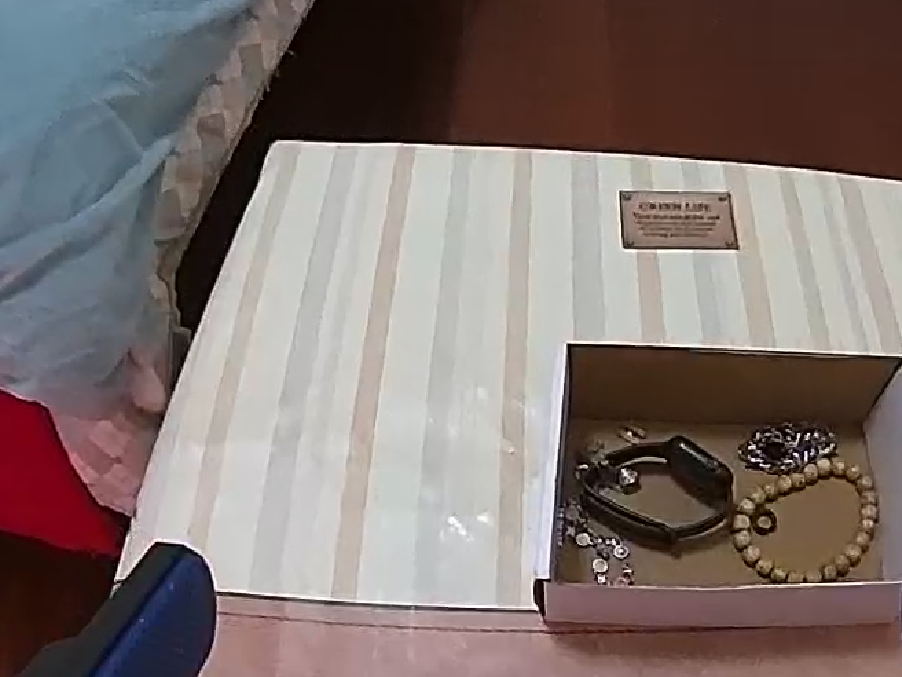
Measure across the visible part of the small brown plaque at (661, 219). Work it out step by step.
Real size ≈ 7.4 cm
Edge pixels: (620, 219), (733, 220)
Size in the image = √((733 - 620)² + (220 - 219)²) = 113 px
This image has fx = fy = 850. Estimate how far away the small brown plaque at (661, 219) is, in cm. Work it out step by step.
Distance = focal length × real size / size in the image = 850 × 7.4 / 113 = 55.7 cm
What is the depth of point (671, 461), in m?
0.423
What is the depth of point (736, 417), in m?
0.444
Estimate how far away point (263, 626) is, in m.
0.386
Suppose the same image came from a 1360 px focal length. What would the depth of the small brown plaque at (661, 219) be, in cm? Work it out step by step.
Distance = focal length × real size / size in the image = 1360 × 7.4 / 113 = 89.1 cm
